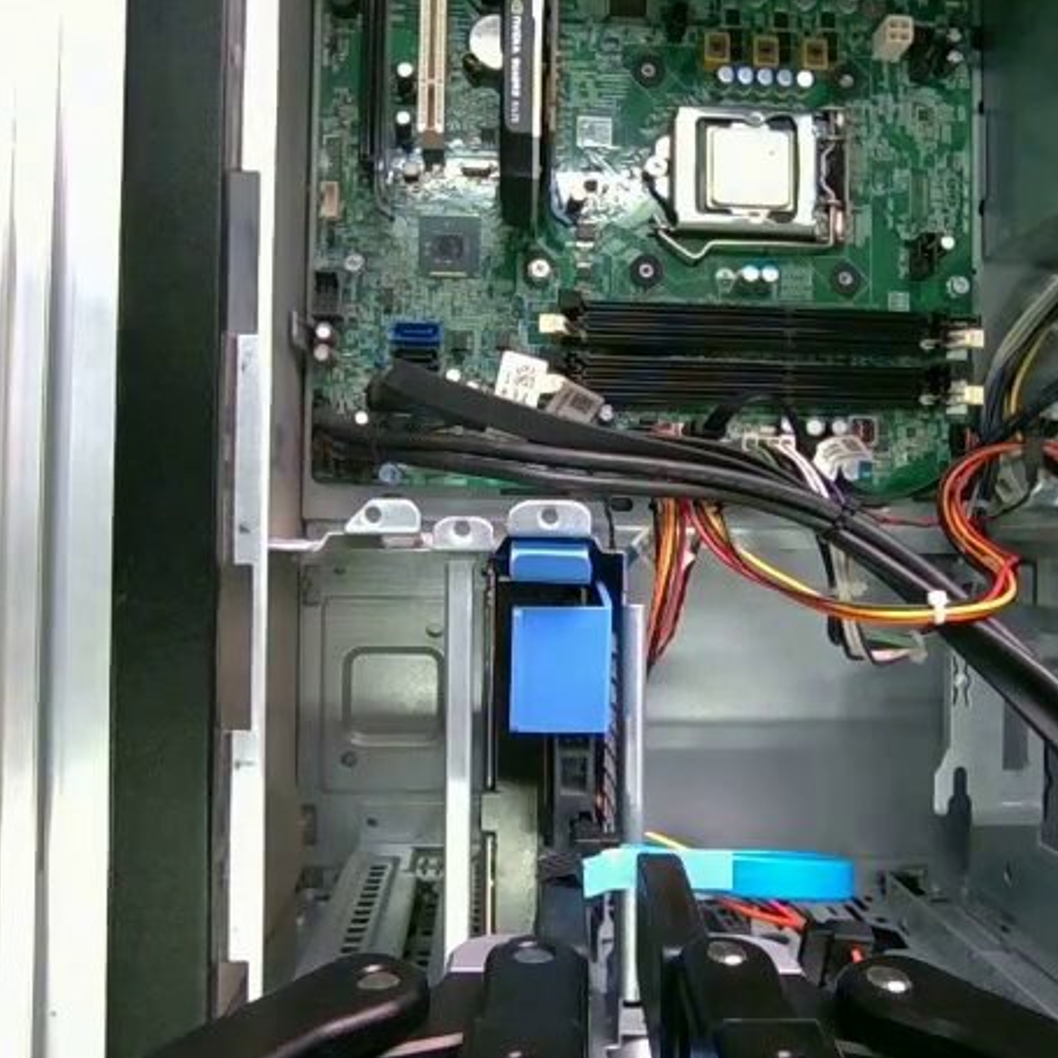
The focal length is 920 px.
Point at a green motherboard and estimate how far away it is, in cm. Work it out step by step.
Pixel: (656, 38)
Endpoints: (317, 184), (973, 184)
Apparent span = 973 - 317 = 656 px
Real span ~ 24.5 cm
Depth = focal length * real span / apparent span = 920 * 24.5 / 656 = 34.4 cm
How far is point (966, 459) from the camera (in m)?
0.32
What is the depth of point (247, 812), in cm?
17.7
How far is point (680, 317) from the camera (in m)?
0.33
